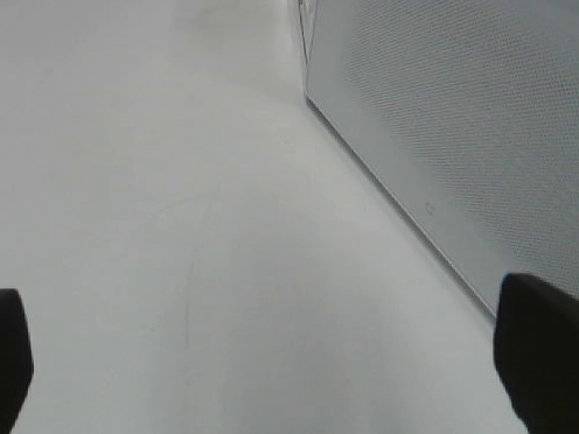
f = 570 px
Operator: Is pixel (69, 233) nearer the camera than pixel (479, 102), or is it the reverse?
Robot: pixel (479, 102)
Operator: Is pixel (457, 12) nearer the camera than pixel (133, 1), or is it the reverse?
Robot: pixel (457, 12)
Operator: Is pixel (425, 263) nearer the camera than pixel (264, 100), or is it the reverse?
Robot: pixel (425, 263)
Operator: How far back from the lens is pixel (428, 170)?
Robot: ~41.0 cm
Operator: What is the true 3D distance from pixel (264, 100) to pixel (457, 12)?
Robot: ~24.1 cm
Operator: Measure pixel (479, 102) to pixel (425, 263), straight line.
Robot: ~13.9 cm
